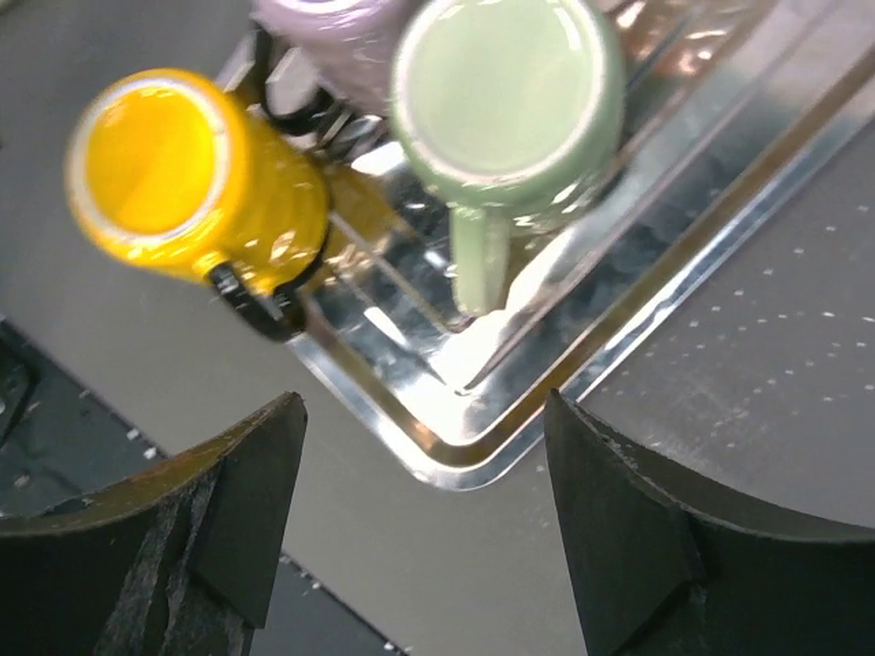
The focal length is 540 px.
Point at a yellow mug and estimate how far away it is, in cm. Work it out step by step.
Location: (186, 187)
Opposite edges: (165, 272), (248, 112)
Span in the image = √((248 - 165)² + (272 - 112)²) = 180 px
Real span ≈ 7.4 cm
Depth = focal length · real span / span in the image = 540 · 7.4 / 180 = 22.2 cm
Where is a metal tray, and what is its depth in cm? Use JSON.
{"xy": [748, 92], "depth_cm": 23.8}
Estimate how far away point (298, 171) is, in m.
0.256
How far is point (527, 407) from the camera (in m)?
0.270
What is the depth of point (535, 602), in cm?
27.8
